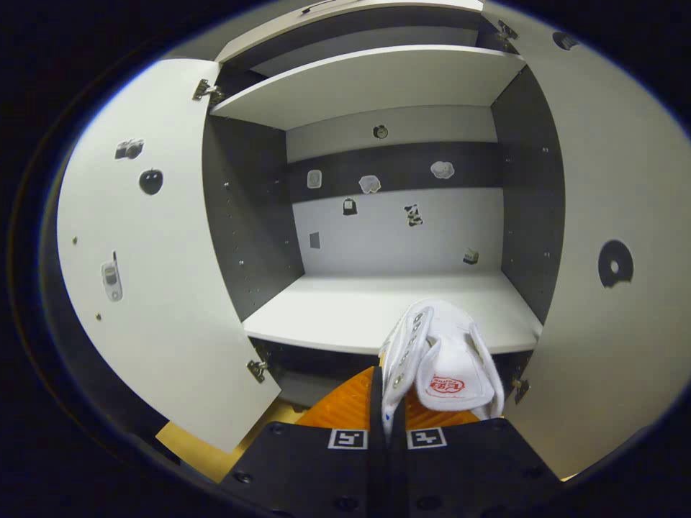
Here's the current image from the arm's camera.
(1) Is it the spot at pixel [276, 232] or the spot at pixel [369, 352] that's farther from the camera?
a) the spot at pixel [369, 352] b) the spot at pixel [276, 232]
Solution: b
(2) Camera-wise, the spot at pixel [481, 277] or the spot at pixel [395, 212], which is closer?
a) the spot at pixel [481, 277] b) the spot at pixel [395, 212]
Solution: a
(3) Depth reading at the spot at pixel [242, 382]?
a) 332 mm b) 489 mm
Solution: a
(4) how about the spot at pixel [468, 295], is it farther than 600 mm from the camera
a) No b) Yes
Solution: a
